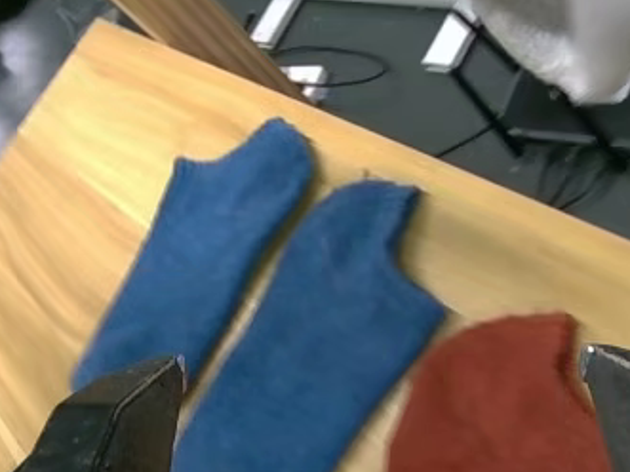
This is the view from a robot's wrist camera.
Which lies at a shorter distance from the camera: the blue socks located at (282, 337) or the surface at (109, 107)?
The blue socks located at (282, 337)

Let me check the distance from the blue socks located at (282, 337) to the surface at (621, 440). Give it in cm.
About 24.6 centimetres

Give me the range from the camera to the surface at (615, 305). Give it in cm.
About 26.1 centimetres

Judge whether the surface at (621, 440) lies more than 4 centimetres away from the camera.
Yes

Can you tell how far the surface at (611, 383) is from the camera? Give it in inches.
About 3.7 inches

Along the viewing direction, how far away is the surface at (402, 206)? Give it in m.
About 0.327 metres

